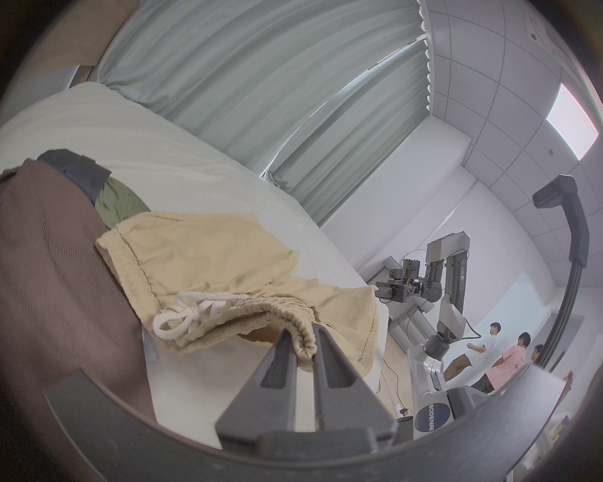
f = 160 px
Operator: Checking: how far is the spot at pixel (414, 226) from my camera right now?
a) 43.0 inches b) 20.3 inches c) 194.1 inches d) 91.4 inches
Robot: d
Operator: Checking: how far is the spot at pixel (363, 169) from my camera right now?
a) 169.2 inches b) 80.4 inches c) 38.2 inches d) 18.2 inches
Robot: b
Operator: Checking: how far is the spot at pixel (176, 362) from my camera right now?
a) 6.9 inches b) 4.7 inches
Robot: b
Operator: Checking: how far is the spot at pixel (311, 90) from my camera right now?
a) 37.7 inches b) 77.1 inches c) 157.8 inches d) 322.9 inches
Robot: a
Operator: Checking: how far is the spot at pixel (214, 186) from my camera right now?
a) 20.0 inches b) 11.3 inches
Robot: a
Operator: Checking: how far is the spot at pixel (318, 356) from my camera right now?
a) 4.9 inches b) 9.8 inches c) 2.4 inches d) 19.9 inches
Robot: c
